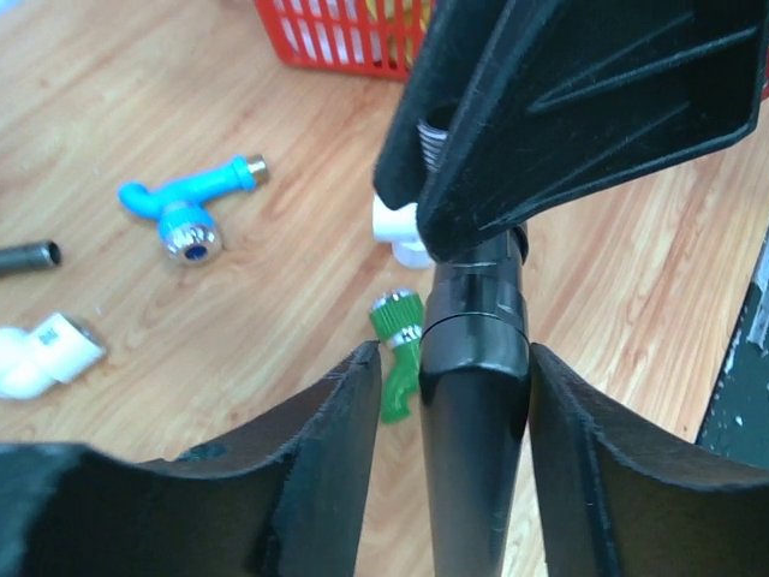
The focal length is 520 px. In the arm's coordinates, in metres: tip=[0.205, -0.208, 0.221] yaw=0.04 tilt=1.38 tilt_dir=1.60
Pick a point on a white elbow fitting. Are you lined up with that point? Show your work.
White elbow fitting: pixel (22, 361)
Spot straight below the gripper: (452, 354)
Gap right in the picture ≈ -0.255 m
Gap up in the picture ≈ 0.054 m
Picture right, in the arm's axes = (cos(yaw), sin(yaw)) = (cos(0.04), sin(0.04)) = (0.999, 0.040)
Picture up, in the arm's axes = (-sin(yaw), cos(yaw)) = (-0.040, 0.999)
Move = gap right · picture right + gap up · picture up = -0.255 · (0.999, 0.040) + 0.054 · (-0.040, 0.999) = (-0.257, 0.044) m
Goal = tip + move = (0.205, -0.208) + (-0.257, 0.044) = (-0.052, -0.164) m
Length of the move = √((-0.257)² + 0.044²) = 0.261 m
Lined up (within 0.02 m)? 0.261 ≥ 0.02, so no
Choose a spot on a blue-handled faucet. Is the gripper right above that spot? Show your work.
Blue-handled faucet: pixel (170, 204)
Spot straight below the gripper: (452, 354)
Gap right in the picture ≈ -0.199 m
Gap up in the picture ≈ 0.178 m
Picture right, in the arm's axes = (cos(yaw), sin(yaw)) = (cos(0.04), sin(0.04)) = (0.999, 0.040)
Picture up, in the arm's axes = (-sin(yaw), cos(yaw)) = (-0.040, 0.999)
Move = gap right · picture right + gap up · picture up = -0.199 · (0.999, 0.040) + 0.178 · (-0.040, 0.999) = (-0.206, 0.170) m
Goal = tip + move = (0.205, -0.208) + (-0.206, 0.170) = (-0.001, -0.038) m
Length of the move = √((-0.206)² + 0.170²) = 0.267 m
Lined up (within 0.02 m)? 0.267 ≥ 0.02, so no
